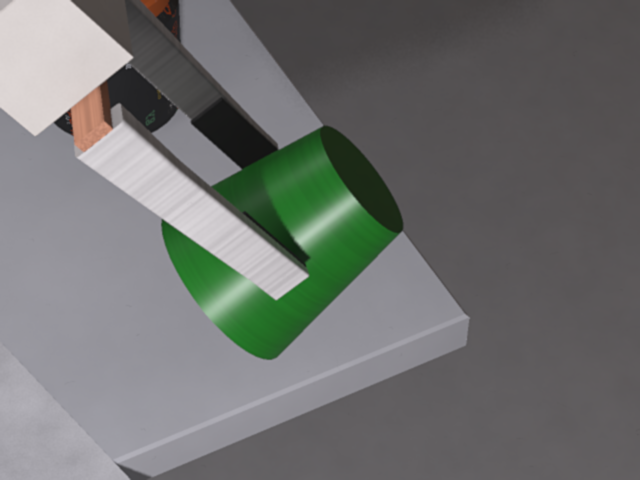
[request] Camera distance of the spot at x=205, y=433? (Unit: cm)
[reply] 109cm
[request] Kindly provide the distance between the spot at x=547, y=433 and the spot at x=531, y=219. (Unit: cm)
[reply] 32cm
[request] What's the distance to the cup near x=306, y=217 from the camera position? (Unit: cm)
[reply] 83cm
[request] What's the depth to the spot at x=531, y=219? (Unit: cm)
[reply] 243cm
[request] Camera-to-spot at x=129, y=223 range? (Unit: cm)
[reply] 118cm
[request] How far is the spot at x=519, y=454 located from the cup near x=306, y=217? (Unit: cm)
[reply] 141cm
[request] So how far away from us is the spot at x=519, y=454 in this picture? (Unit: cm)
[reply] 220cm
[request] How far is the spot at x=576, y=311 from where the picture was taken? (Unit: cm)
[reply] 234cm
